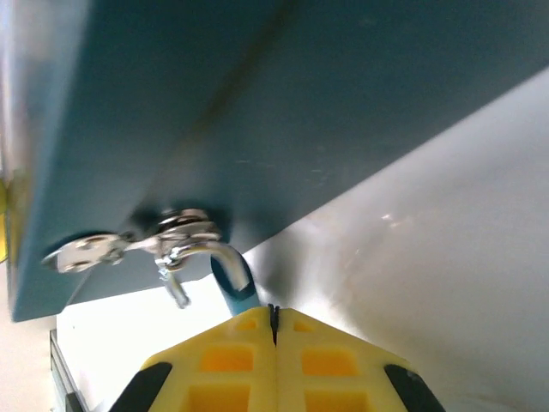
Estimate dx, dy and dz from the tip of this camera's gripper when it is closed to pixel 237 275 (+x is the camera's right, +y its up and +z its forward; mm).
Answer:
(-12, 12, 11)

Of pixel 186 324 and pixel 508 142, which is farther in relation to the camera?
pixel 186 324

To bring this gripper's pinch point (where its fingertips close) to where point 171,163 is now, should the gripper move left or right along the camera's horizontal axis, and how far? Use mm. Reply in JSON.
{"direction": "left", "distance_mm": 19}

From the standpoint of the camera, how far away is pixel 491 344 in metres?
0.070

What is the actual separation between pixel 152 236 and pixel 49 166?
0.108 ft

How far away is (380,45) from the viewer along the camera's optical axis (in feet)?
0.155

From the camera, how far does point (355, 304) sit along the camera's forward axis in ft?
0.314

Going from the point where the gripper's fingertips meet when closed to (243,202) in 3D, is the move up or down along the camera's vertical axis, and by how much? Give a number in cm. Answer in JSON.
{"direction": "up", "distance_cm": 3.4}

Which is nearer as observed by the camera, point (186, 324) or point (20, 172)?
point (20, 172)

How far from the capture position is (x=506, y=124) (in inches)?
2.61

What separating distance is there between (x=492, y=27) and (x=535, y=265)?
0.044m

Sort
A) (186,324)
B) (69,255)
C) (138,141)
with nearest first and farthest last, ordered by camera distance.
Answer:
(138,141) < (69,255) < (186,324)

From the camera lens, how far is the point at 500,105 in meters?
0.067

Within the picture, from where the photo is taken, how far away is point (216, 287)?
0.511ft

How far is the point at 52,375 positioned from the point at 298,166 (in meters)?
0.755

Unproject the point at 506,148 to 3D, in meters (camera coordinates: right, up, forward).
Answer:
(0.046, 0.011, 0.066)

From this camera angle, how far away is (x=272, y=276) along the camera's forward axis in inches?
4.88

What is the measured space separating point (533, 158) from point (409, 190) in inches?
1.01

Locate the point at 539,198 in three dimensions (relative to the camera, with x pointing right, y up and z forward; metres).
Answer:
(0.050, 0.001, 0.063)

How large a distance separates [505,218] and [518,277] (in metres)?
0.012

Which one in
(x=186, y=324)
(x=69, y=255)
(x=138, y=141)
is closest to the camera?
(x=138, y=141)

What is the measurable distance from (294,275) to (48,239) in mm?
72

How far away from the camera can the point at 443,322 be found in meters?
0.077

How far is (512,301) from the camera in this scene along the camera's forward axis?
2.61 inches

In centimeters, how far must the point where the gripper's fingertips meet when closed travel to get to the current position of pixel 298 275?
2.3

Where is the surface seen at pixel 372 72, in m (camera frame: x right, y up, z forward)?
(0.015, 0.021, 0.052)
